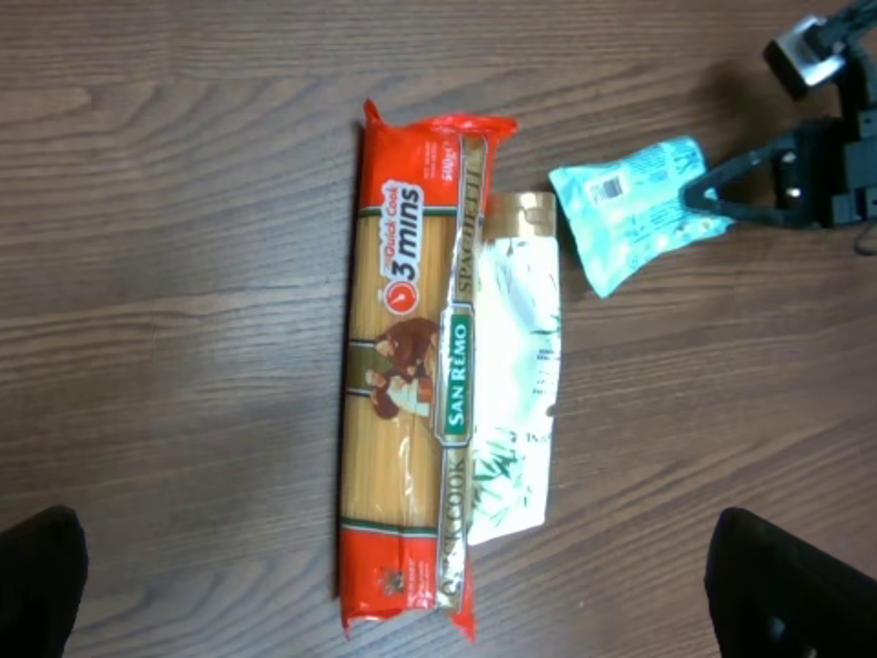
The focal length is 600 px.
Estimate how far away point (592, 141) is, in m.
0.41
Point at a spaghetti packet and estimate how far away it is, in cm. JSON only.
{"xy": [406, 501], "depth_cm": 33.5}
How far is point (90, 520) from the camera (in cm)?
33.1
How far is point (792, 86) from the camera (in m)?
0.38
